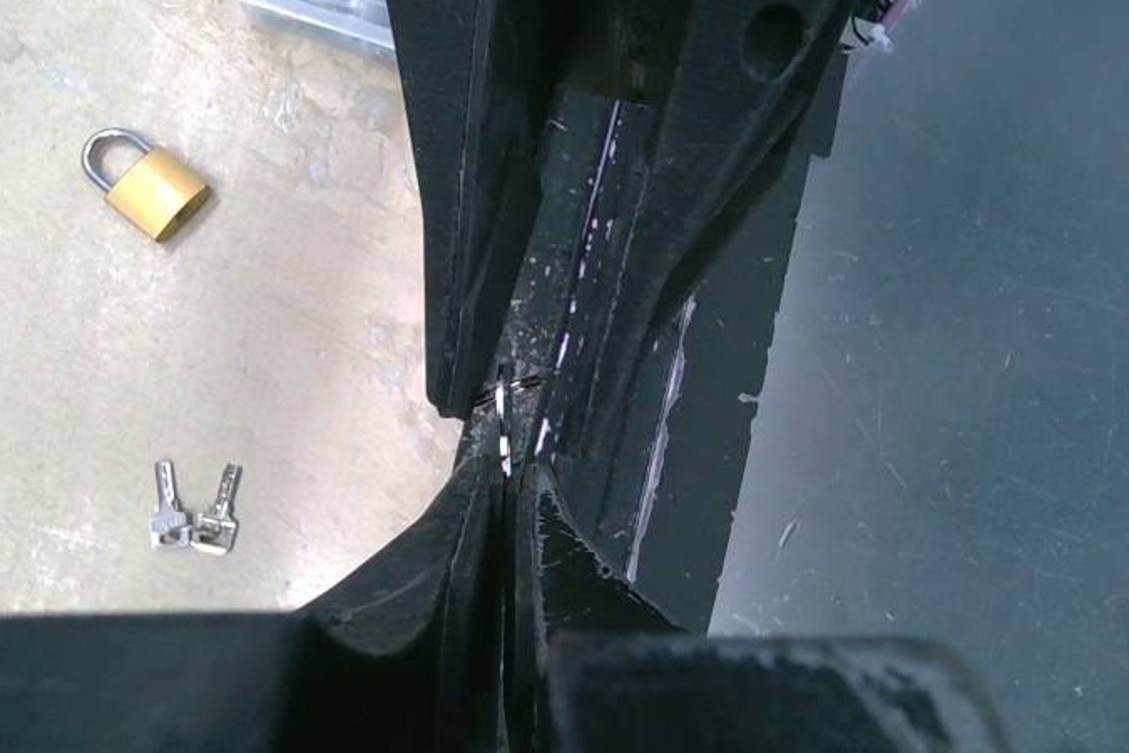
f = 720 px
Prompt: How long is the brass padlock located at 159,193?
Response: ~6.3 centimeters.

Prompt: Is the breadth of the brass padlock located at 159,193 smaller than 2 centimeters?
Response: No.

